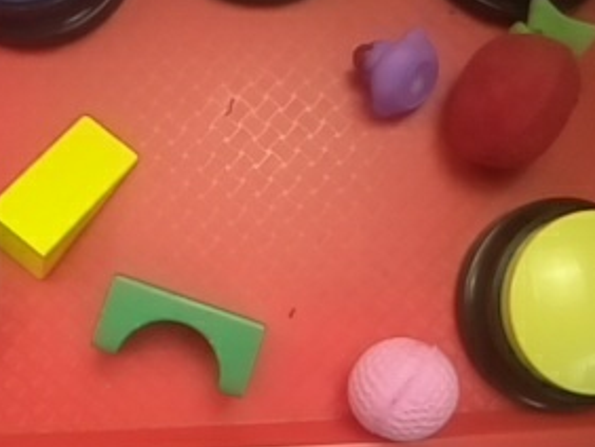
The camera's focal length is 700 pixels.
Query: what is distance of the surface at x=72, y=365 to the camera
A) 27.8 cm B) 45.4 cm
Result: A
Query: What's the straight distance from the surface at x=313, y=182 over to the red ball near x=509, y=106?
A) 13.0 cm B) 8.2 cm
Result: B
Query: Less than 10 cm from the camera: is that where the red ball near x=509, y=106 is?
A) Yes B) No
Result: B
